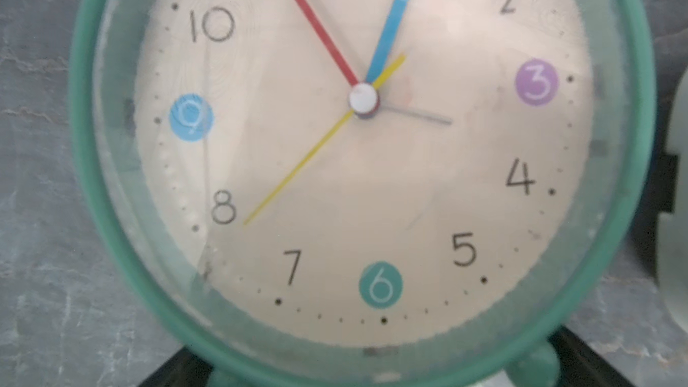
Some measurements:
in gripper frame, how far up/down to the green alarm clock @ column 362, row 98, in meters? 0.060 m up.
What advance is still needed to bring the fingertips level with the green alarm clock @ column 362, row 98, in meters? 0.016 m.
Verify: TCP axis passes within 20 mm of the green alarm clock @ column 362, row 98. No.
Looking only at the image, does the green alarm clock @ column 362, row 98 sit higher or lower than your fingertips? Higher.
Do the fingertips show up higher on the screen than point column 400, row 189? No.
